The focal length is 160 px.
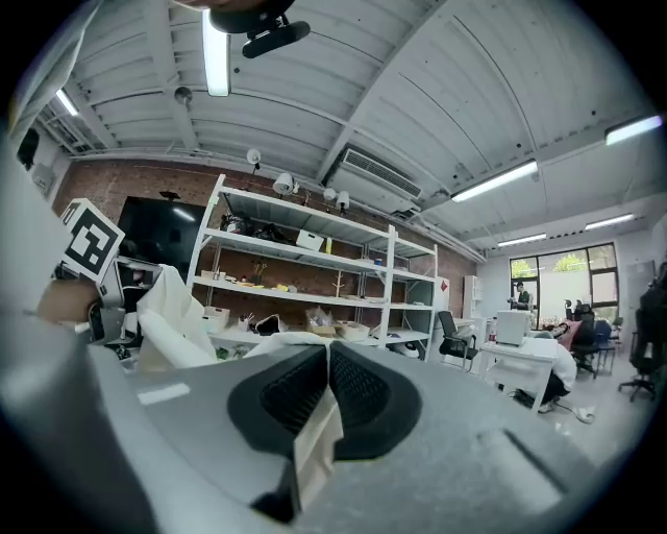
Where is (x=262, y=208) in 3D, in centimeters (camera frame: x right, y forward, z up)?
(-73.2, 152.5, 59.2)

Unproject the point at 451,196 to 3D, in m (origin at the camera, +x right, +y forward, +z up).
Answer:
(1.594, 1.699, 0.900)

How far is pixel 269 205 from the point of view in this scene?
58.11 inches

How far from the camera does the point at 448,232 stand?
131.14 inches

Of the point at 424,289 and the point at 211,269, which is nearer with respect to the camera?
the point at 211,269

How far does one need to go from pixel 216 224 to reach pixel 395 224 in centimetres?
285.1

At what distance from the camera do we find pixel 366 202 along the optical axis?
2.351 m

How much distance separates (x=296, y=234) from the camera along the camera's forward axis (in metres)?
2.016

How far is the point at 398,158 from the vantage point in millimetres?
1727

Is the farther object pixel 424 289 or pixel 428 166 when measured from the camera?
pixel 424 289

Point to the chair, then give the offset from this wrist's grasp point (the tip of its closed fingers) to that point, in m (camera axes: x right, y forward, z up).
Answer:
(454, 339), offset (1.644, 1.554, -0.948)

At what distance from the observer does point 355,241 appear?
2.258 m

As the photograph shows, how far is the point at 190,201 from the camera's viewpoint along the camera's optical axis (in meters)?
1.523

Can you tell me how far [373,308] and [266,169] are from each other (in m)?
2.543

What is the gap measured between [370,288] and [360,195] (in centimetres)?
141.6

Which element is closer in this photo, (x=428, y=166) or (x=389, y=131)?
(x=389, y=131)

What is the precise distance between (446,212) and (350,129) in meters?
2.452

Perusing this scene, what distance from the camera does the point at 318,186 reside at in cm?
206.9
